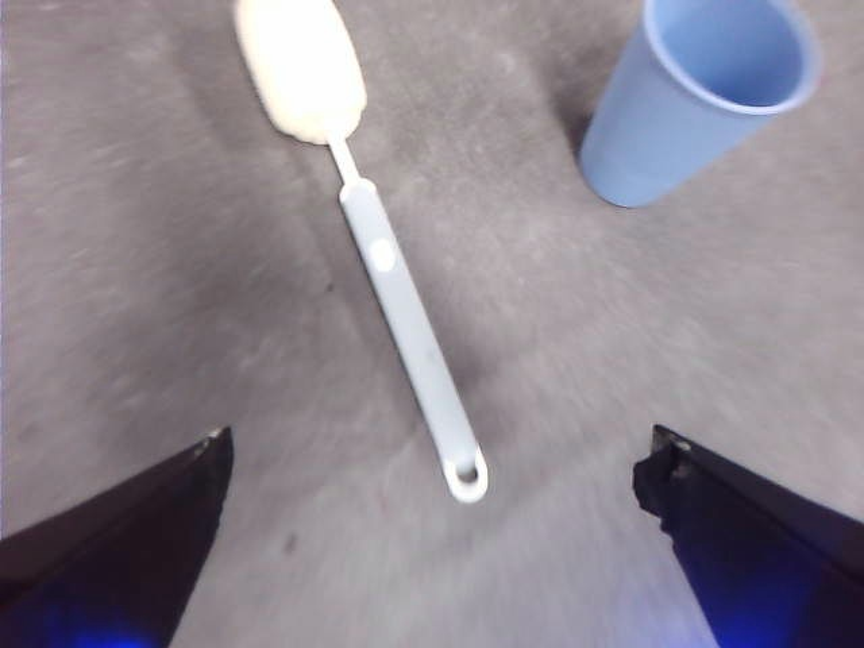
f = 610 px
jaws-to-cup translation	135 millimeters to the right; 84 millimeters up; 235 millimeters forward
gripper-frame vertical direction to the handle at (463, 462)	down
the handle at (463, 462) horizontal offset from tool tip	9 millimeters to the right
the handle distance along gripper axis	149 millimeters
